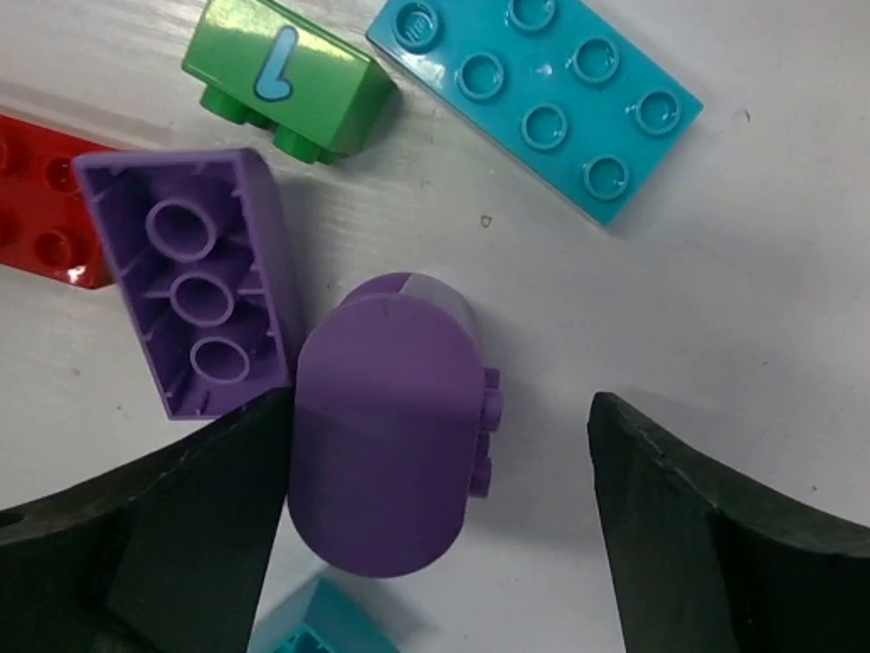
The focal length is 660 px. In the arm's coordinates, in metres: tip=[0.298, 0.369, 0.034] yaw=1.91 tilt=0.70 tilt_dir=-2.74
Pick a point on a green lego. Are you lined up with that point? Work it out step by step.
Green lego: at (273, 69)
Where the gripper would land if lowered straight down: (440, 408)
Offset right in the picture ~ -0.030 m
Offset up in the picture ~ 0.070 m
Picture right, in the arm's axes = (cos(yaw), sin(yaw)) = (cos(1.91), sin(1.91)) = (-0.333, 0.943)
Picture up, in the arm's axes = (-sin(yaw), cos(yaw)) = (-0.943, -0.333)
Move = offset right * picture right + offset up * picture up = -0.030 * (-0.333, 0.943) + 0.070 * (-0.943, -0.333) = (-0.056, -0.052) m
New position = tip + move = (0.298, 0.369) + (-0.056, -0.052) = (0.242, 0.317) m
Distance to move = sqrt((-0.056)**2 + (-0.052)**2) = 0.076 m
Lined up (within 0.02 m)? 0.076 >= 0.02, so no
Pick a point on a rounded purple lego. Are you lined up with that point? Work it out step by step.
Rounded purple lego: at (396, 398)
Where the gripper would land if lowered straight down: (440, 408)
Offset right in the picture ~ -0.007 m
Offset up in the picture ~ 0.008 m
Picture right, in the arm's axes = (cos(yaw), sin(yaw)) = (cos(1.91), sin(1.91)) = (-0.333, 0.943)
Picture up, in the arm's axes = (-sin(yaw), cos(yaw)) = (-0.943, -0.333)
Move = offset right * picture right + offset up * picture up = -0.007 * (-0.333, 0.943) + 0.008 * (-0.943, -0.333) = (-0.005, -0.009) m
New position = tip + move = (0.298, 0.369) + (-0.005, -0.009) = (0.293, 0.360) m
Distance to move = sqrt((-0.005)**2 + (-0.009)**2) = 0.010 m
Lined up (within 0.02 m)? 0.010 < 0.02, so yes
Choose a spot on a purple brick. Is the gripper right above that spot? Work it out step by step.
Purple brick: at (190, 228)
Where the gripper would land if lowered straight down: (440, 408)
Offset right in the picture ~ -0.051 m
Offset up in the picture ~ 0.040 m
Picture right, in the arm's axes = (cos(yaw), sin(yaw)) = (cos(1.91), sin(1.91)) = (-0.333, 0.943)
Picture up, in the arm's axes = (-sin(yaw), cos(yaw)) = (-0.943, -0.333)
Move = offset right * picture right + offset up * picture up = -0.051 * (-0.333, 0.943) + 0.040 * (-0.943, -0.333) = (-0.021, -0.061) m
New position = tip + move = (0.298, 0.369) + (-0.021, -0.061) = (0.277, 0.308) m
Distance to move = sqrt((-0.021)**2 + (-0.061)**2) = 0.065 m
Lined up (within 0.02 m)? 0.065 >= 0.02, so no
